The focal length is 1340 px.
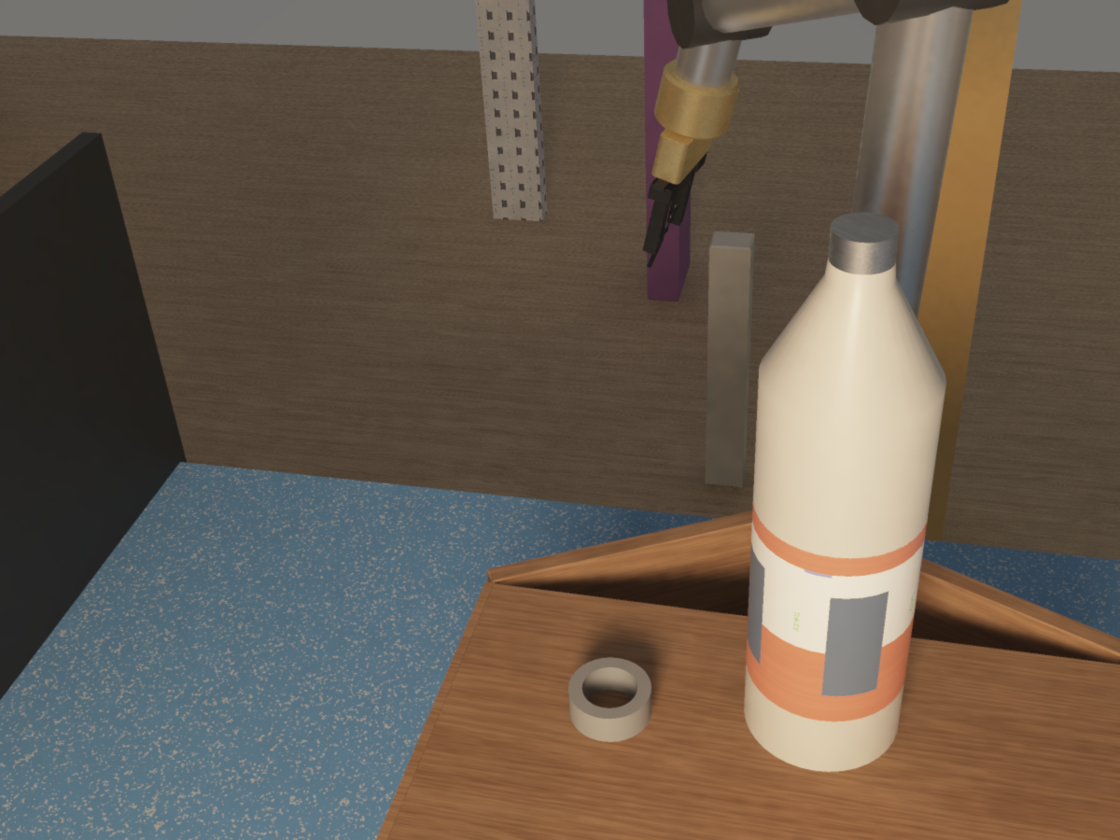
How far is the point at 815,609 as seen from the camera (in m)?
0.673

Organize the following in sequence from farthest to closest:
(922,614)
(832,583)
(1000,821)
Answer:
(922,614), (1000,821), (832,583)

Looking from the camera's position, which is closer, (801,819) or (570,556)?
(801,819)

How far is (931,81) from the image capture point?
790mm

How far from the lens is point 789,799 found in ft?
2.375

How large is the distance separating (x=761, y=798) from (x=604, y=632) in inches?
6.11

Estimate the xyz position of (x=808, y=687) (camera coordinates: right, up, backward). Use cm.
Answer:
(13.1, -14.1, -70.5)

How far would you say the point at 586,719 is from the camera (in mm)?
759

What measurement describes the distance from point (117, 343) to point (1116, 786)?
3.268 feet

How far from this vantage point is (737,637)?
2.710 ft

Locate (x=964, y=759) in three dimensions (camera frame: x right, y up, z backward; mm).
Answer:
(224, -188, -741)

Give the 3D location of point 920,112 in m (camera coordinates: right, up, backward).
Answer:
(0.216, 0.184, -0.803)

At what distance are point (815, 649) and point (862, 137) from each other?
13.34 inches

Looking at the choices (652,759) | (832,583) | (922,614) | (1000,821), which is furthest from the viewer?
(922,614)

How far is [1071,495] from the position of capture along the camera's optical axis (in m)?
2.818

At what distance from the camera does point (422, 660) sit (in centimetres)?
120.9

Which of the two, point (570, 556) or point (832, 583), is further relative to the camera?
point (570, 556)

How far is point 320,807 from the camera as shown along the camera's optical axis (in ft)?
3.537

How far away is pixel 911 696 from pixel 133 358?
2.930ft

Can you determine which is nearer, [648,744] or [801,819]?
[801,819]

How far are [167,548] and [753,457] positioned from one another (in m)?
1.822

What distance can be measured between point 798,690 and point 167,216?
3.760 metres

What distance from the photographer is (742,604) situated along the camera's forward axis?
95.6 centimetres
